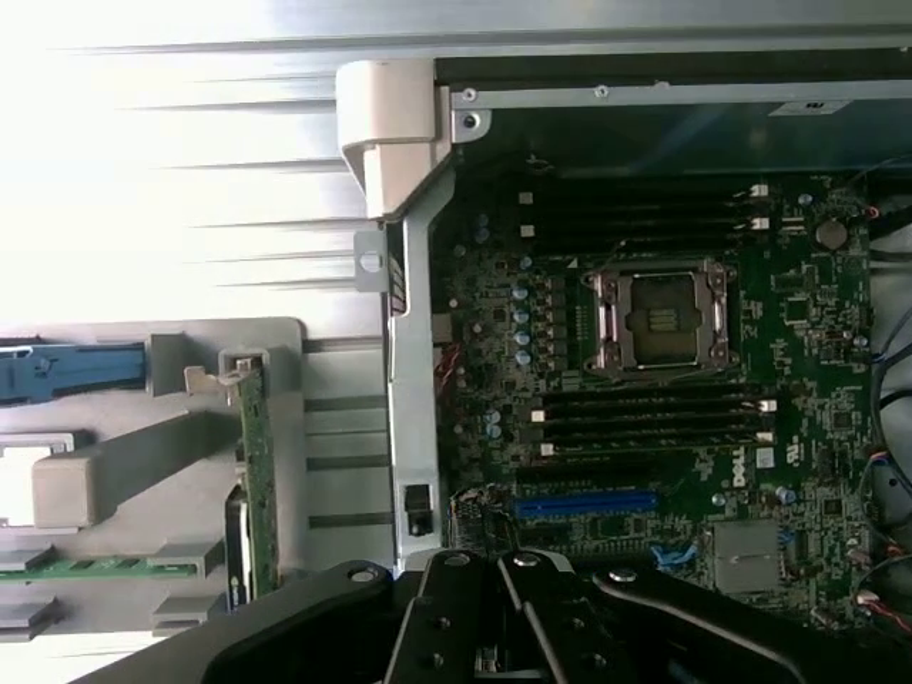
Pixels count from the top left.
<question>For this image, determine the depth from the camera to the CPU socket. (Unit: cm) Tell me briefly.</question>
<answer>36.0 cm.</answer>
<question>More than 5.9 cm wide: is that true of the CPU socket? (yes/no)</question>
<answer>Yes</answer>
